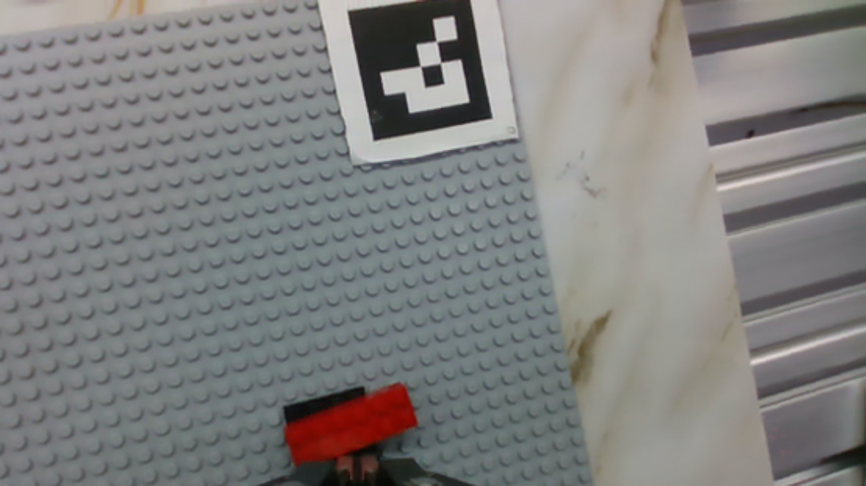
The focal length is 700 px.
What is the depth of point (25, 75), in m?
0.249
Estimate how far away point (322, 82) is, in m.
0.271
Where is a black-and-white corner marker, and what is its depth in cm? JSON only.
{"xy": [416, 49], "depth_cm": 27.8}
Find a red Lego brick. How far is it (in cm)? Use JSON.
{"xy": [339, 430], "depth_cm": 26.1}
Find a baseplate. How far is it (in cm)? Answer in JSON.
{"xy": [152, 274], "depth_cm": 25.8}
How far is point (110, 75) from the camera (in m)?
0.254
